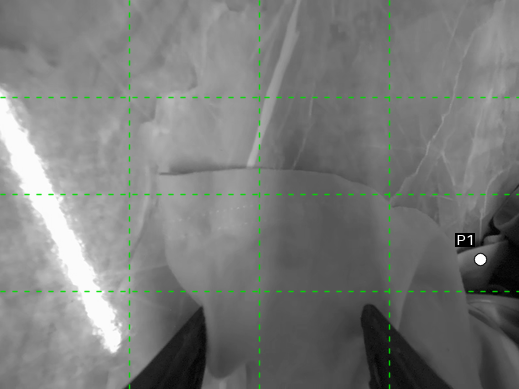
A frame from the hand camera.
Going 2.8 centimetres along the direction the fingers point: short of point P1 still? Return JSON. {"estimate": true}
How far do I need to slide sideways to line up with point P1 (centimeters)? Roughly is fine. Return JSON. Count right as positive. {"right_cm": 15}
